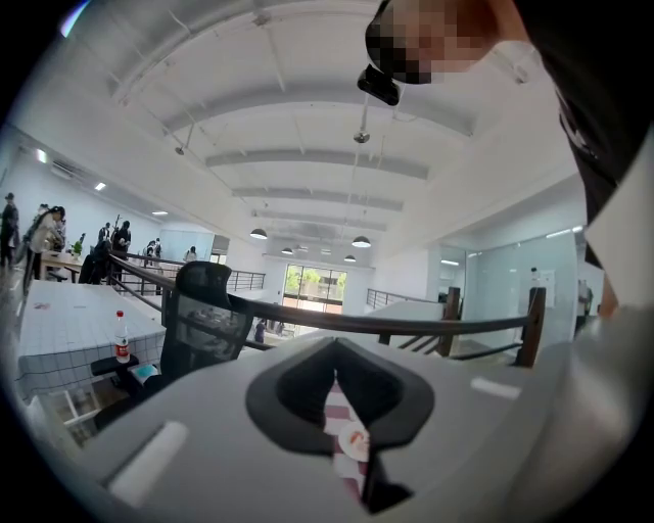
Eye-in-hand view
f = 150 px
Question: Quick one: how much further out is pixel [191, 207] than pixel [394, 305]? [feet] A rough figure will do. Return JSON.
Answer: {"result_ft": 3}

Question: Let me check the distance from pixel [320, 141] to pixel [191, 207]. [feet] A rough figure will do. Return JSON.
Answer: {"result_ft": 12}

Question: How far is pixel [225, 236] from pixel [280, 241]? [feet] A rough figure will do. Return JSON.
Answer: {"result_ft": 7}

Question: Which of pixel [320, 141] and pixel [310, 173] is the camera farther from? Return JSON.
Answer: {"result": "pixel [310, 173]"}

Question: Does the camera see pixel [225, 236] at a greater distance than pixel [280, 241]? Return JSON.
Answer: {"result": false}

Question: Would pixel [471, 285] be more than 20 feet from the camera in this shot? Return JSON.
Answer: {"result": false}

